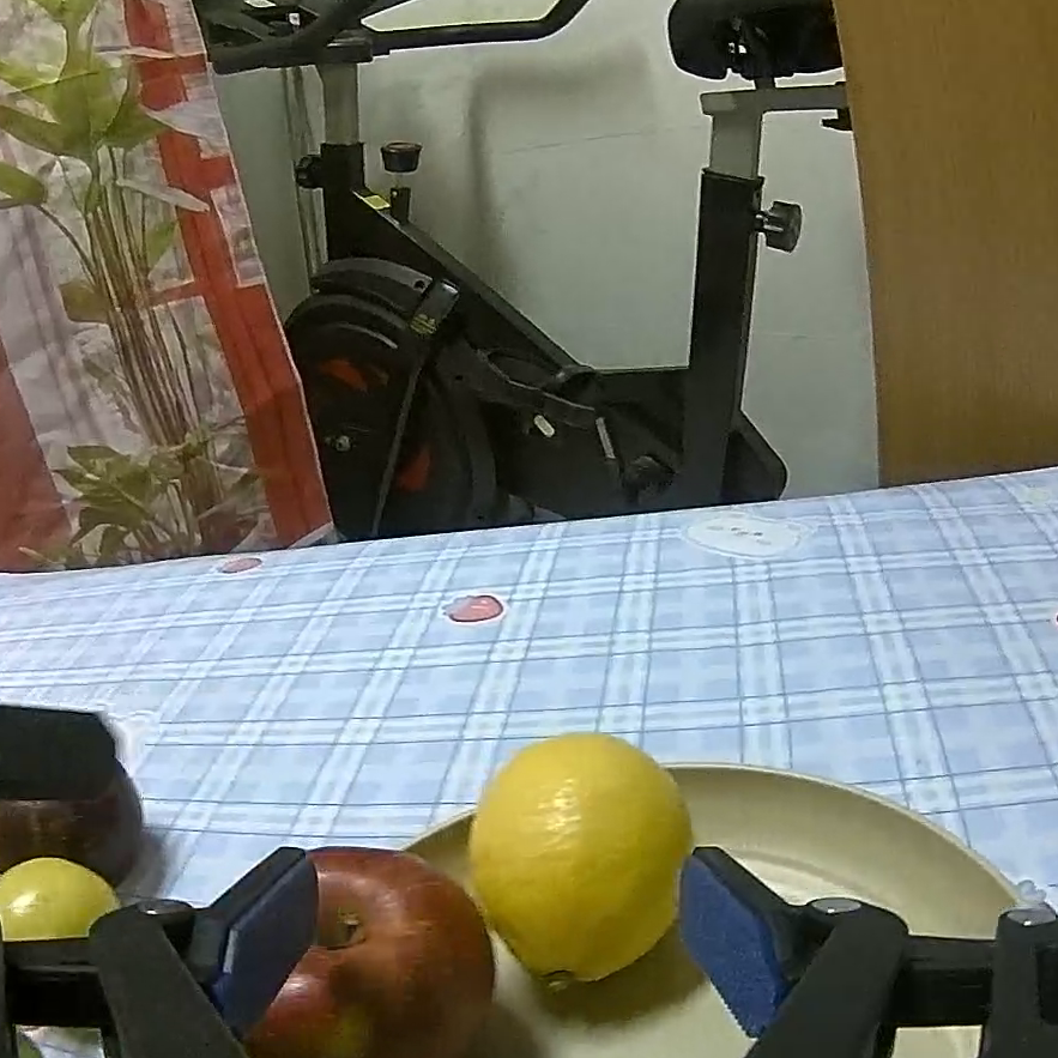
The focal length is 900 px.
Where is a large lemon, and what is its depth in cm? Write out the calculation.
Position in the image: (579, 854)
Edge pixels: (516, 754), (646, 954)
Apparent size = sqrt((646 - 516)^2 + (954 - 754)^2) = 239 px
Actual size: about 5.7 cm
Distance = focal length * actual size / apparent size = 900 * 5.7 / 239 = 21.5 cm
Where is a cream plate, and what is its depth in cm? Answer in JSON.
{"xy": [860, 848], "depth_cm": 21.2}
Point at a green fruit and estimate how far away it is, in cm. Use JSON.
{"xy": [52, 902], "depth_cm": 22.0}
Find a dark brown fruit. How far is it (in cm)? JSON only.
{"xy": [70, 830], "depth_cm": 25.8}
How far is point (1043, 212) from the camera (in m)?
0.393
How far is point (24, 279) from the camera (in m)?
0.882
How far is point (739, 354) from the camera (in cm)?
91.4
